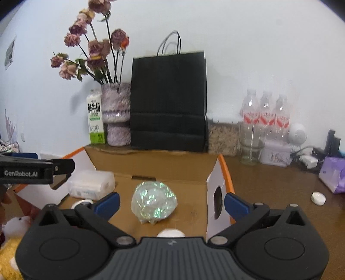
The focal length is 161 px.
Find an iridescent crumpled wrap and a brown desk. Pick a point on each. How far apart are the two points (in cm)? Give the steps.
Iridescent crumpled wrap: at (154, 202), depth ≈ 21.0 cm
Brown desk: at (269, 183), depth ≈ 33.8 cm
Offset in the image plane ≈ 26.1 cm
Depth offset = 33.8 - 21.0 = 12.8 cm
Distance = √(offset in the image plane² + depth offset²) = √(26.1² + 12.8²) = 29.1 cm
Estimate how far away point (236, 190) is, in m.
0.32
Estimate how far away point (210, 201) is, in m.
0.26
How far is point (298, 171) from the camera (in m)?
0.39
